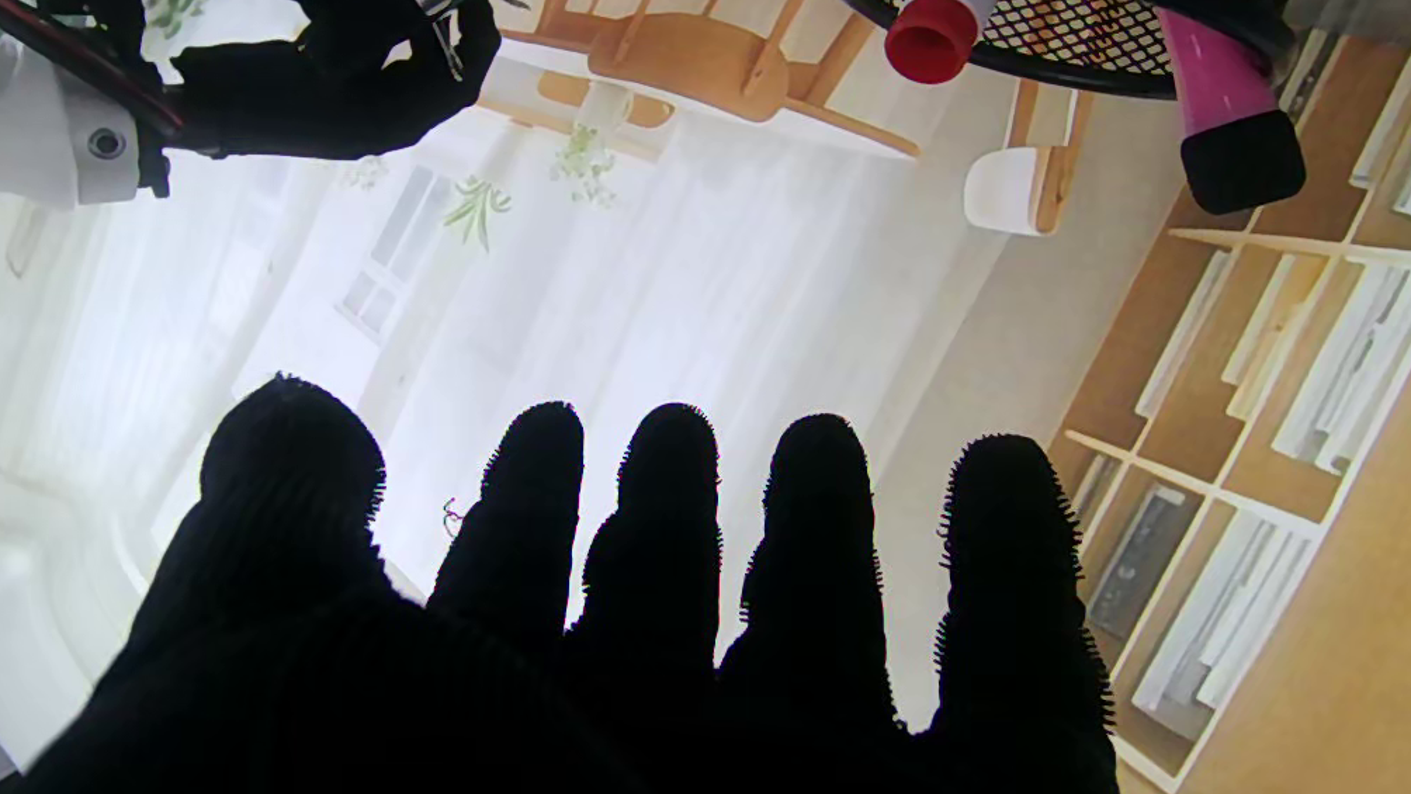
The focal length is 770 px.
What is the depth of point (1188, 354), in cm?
36.3
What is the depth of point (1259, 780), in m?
0.33
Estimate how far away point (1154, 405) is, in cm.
36.7
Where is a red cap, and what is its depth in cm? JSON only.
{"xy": [933, 33], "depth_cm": 13.0}
